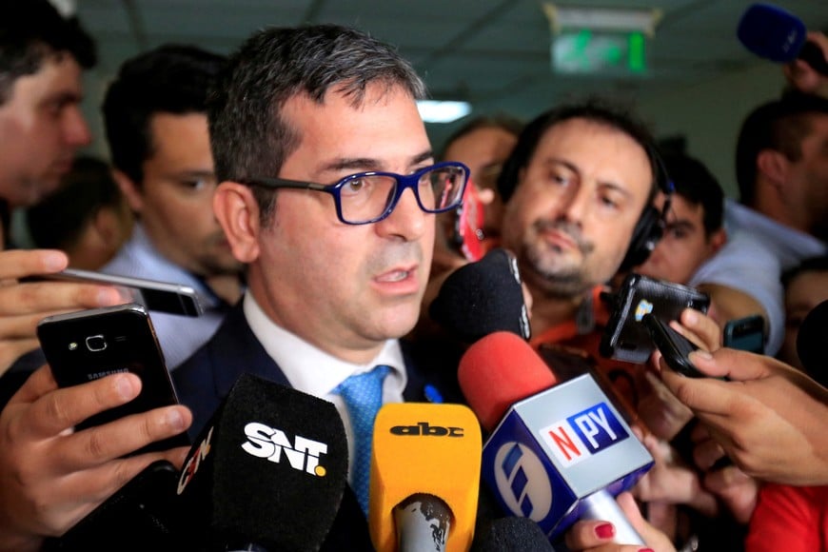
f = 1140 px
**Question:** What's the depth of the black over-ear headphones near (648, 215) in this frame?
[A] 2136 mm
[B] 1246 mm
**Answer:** [B]

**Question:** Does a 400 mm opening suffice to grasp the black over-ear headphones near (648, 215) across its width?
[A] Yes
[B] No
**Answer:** [A]

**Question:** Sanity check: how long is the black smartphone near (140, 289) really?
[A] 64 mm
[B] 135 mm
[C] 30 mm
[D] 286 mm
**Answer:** [B]

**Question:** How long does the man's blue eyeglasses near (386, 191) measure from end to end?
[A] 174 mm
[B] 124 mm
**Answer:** [A]

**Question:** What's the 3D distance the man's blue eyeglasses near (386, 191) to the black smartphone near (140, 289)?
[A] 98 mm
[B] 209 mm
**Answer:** [B]

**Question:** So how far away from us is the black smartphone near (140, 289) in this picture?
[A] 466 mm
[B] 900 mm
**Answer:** [B]

